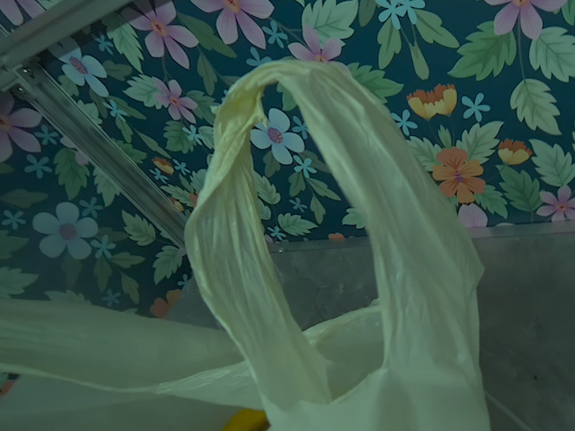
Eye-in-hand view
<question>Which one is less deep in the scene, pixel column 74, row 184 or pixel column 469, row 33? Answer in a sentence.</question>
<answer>Pretty sure it's pixel column 469, row 33.</answer>
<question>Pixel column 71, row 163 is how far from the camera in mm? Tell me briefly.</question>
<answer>Looks like 848 millimetres.</answer>
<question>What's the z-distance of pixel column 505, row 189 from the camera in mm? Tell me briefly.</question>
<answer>About 478 millimetres from the camera.</answer>
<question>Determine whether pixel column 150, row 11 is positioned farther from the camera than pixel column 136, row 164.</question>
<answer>nope</answer>
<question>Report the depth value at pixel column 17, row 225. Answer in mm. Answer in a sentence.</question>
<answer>I'd say 790 millimetres.</answer>
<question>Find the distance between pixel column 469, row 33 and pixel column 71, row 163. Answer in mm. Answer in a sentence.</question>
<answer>It comes to 689 millimetres.</answer>
